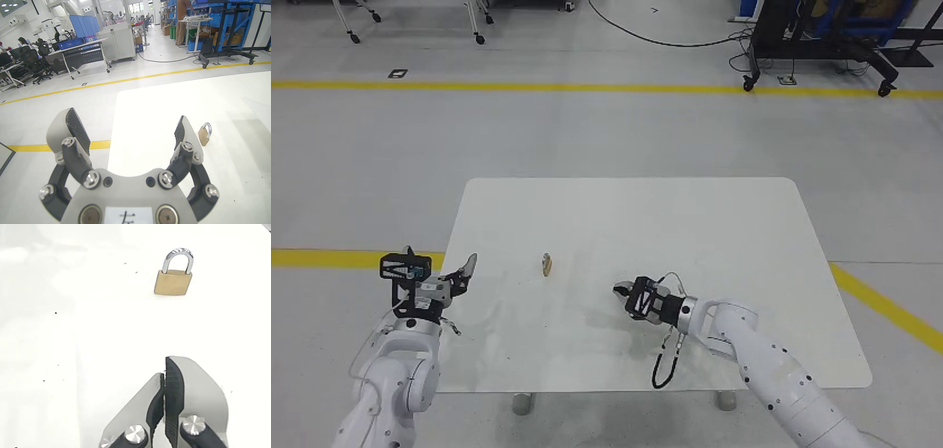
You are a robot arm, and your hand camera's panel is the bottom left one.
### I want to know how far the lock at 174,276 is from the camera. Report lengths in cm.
That's 29.8 centimetres.

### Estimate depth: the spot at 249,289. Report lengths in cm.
The spot at 249,289 sits about 35.1 centimetres away.

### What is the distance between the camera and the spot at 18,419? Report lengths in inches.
The depth is 7.7 inches.

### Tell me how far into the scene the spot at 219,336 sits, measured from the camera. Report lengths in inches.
Close to 11.1 inches.

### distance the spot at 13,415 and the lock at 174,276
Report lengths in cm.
~24.0 centimetres

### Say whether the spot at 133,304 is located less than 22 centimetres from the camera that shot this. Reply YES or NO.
NO

